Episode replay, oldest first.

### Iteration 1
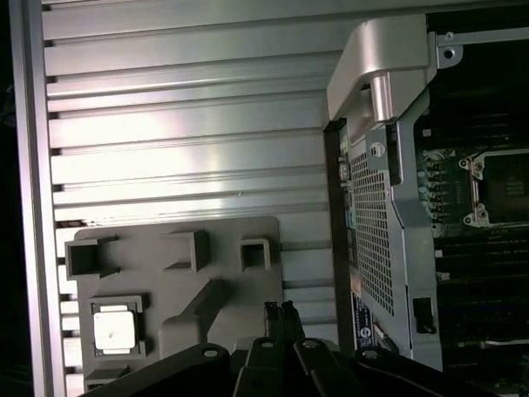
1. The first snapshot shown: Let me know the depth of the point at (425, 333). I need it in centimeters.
about 18.9 cm

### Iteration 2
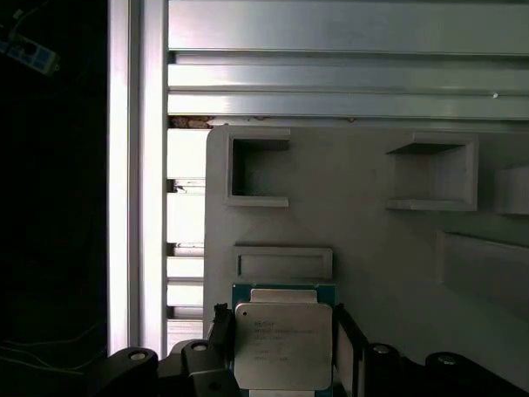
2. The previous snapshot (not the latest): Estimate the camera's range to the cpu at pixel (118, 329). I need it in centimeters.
about 34.5 cm
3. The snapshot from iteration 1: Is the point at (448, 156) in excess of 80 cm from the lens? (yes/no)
no

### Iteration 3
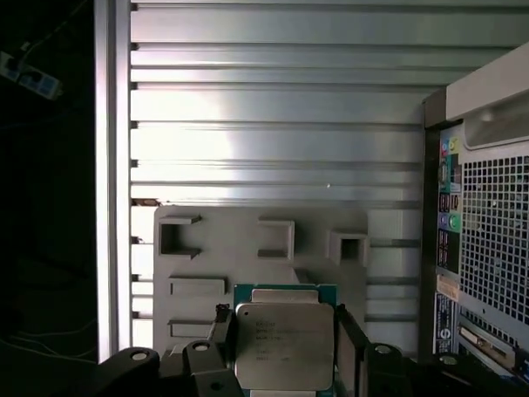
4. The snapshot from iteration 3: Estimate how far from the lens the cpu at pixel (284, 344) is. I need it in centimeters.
about 14.6 cm
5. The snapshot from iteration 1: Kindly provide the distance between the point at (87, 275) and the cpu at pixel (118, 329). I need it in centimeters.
about 6.6 cm
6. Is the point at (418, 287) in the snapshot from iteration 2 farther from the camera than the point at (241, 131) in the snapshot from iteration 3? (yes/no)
no
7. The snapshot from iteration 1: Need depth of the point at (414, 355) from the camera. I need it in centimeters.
about 19.0 cm
